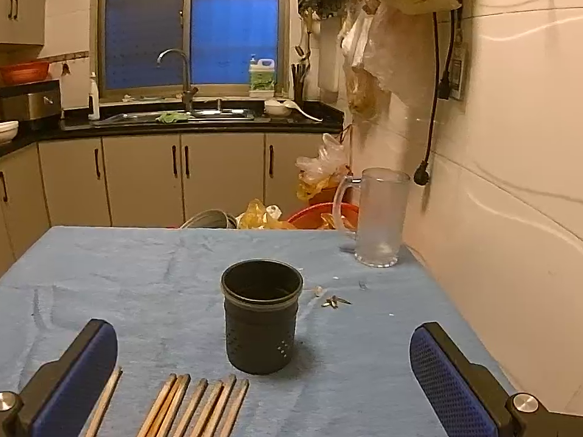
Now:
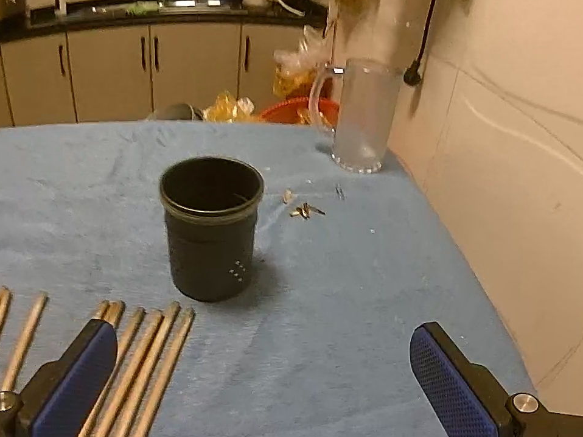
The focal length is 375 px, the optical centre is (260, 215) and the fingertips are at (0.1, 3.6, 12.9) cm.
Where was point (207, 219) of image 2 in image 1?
[260, 306]
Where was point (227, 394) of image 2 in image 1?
out of view
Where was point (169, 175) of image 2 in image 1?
[228, 273]
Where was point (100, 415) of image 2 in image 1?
out of view
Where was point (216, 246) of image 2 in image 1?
[267, 328]
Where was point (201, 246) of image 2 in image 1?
[255, 328]
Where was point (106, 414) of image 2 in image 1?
out of view
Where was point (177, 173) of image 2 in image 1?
[233, 271]
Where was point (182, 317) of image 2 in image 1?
[238, 386]
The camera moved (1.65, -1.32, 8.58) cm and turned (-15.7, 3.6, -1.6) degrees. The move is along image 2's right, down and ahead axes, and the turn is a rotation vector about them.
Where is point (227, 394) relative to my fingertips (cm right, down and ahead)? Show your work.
Same point in image 1: out of view, so can't triangulate
Depth ≈ 24.6 cm
Right of the camera ≈ -2.4 cm
Down from the camera ≈ 12.8 cm
From the fingertips = (right, down, depth) - fingertips = (-2.4, 12.8, 24.6) - (0.1, 3.6, 12.9) = (-2.5, 9.2, 11.7) cm
Between the fingers? no
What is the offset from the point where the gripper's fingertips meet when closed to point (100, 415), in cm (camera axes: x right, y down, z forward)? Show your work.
Same point in image 1: out of view, so can't triangulate
Depth ≈ 21.9 cm
Right of the camera ≈ -11.3 cm
Down from the camera ≈ 14.1 cm
From the fingertips = (right, down, depth) - fingertips = (-11.3, 14.1, 21.9) - (0.1, 3.6, 12.9) = (-11.4, 10.5, 9.0) cm
Between the fingers? no
